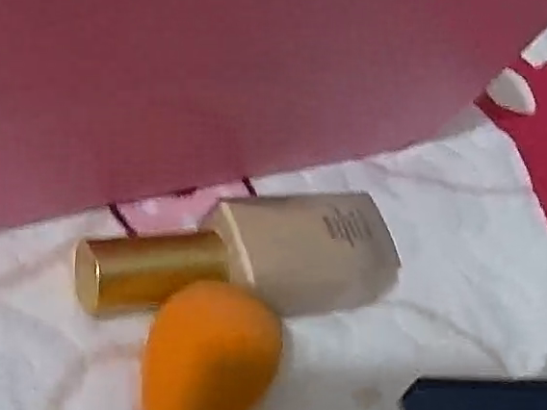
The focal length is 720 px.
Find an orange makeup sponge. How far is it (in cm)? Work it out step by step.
Location: (209, 367)
Opposite edges: (140, 367), (278, 367)
Apparent size = 278 - 140 = 138 px
Physical size ≈ 4.1 cm
Distance from the camera = focal length * physical size / apparent size = 720 * 4.1 / 138 = 21.4 cm
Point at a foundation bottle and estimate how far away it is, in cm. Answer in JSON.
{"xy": [241, 261], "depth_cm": 22.5}
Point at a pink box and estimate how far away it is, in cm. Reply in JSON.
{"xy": [106, 100], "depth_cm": 18.5}
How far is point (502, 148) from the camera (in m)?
0.33
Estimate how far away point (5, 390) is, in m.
0.20
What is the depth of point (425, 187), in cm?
30.4
